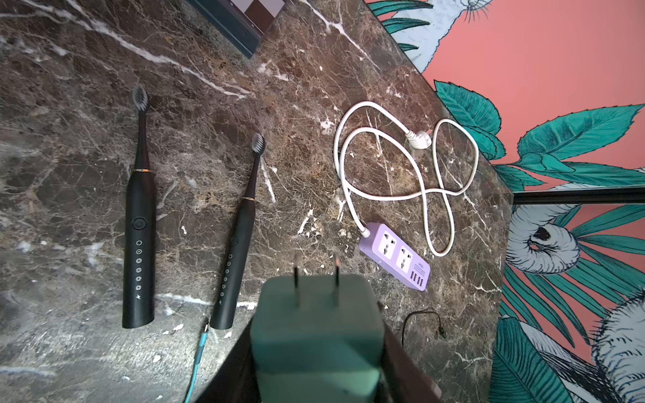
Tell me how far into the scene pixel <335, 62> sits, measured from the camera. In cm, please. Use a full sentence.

From where the picture was taken, pixel <335, 62> is about 37.2 centimetres away.

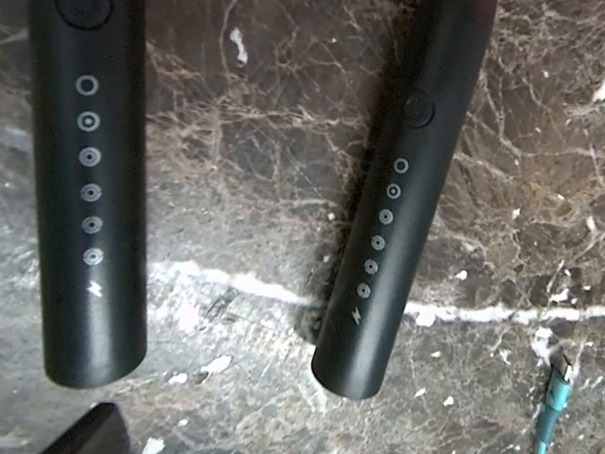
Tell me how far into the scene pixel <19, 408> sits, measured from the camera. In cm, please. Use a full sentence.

From where the picture was taken, pixel <19, 408> is about 17.2 centimetres away.

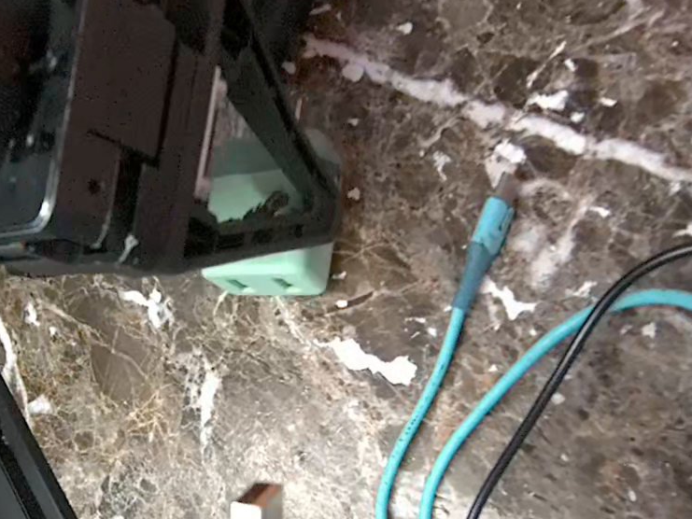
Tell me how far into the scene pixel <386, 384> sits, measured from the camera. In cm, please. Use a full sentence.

From where the picture was taken, pixel <386, 384> is about 20.9 centimetres away.

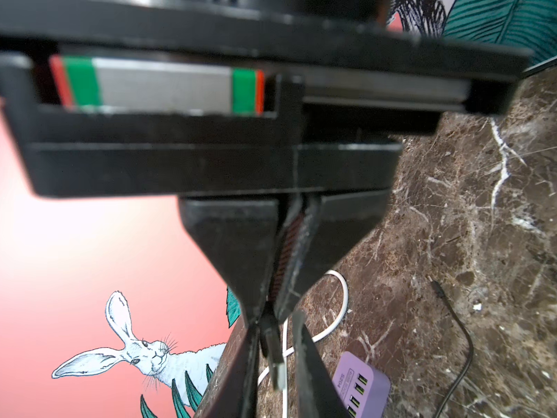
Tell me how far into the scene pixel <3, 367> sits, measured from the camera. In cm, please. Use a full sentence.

From where the picture was taken, pixel <3, 367> is about 41.4 centimetres away.

